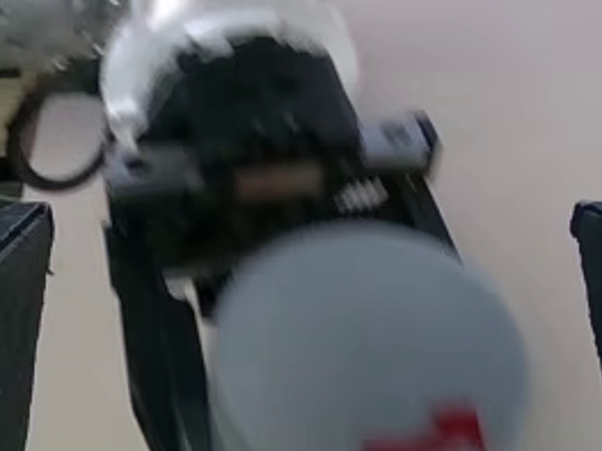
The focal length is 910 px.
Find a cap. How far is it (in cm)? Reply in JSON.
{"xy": [369, 355], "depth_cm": 14.1}
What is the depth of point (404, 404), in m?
0.133
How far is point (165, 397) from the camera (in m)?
0.178
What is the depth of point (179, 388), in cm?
17.7
